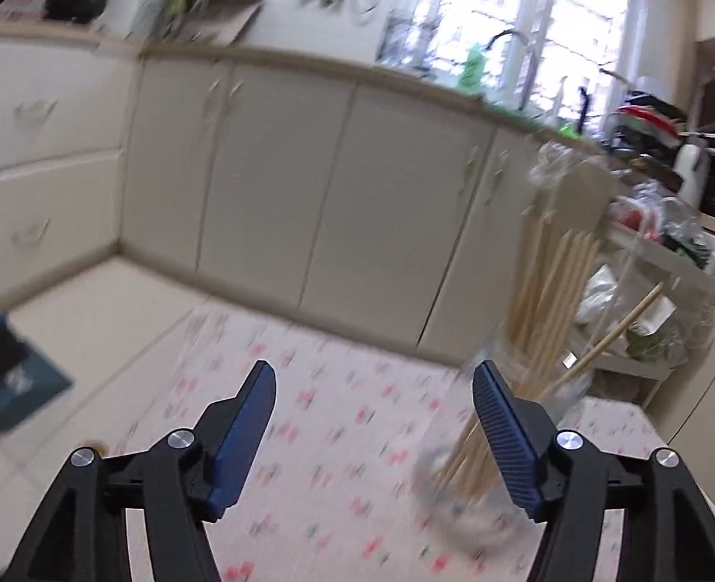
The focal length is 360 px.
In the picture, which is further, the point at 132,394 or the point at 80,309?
the point at 80,309

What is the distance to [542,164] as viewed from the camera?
2.528ft

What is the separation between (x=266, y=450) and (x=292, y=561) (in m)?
0.079

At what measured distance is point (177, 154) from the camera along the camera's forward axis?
0.983 metres

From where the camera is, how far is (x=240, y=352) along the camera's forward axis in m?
0.295

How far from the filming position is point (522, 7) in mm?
1134

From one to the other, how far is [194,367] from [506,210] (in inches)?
33.30

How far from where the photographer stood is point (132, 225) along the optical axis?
1114mm

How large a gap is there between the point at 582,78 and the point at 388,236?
1263mm

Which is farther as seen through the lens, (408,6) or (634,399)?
(408,6)

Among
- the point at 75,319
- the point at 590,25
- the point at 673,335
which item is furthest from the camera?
the point at 590,25

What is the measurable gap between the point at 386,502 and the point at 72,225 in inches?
47.01

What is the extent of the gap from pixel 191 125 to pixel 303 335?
0.922 metres

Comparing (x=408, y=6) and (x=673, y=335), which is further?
(x=408, y=6)

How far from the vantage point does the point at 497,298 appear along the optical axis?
0.972m

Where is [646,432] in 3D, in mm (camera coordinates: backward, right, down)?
(-308, 340, 174)

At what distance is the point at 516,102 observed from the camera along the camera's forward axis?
124.9 centimetres

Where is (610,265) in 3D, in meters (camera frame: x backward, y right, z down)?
(-0.734, 0.615, -0.056)

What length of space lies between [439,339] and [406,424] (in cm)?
81.3

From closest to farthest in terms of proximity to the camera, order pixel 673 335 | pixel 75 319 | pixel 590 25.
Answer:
1. pixel 673 335
2. pixel 75 319
3. pixel 590 25

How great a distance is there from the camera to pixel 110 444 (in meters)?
0.560

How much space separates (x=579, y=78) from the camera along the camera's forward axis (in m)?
1.215

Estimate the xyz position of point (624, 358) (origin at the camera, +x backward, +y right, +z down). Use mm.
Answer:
(-702, 647, 173)
